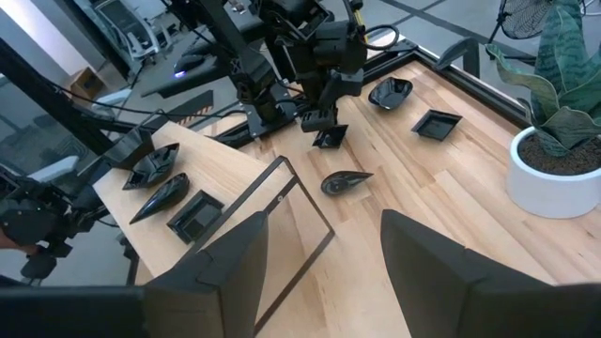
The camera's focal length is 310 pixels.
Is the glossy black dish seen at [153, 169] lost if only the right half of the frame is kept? Yes
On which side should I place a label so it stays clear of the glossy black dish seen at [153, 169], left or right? Right
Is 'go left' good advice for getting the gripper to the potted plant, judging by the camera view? No
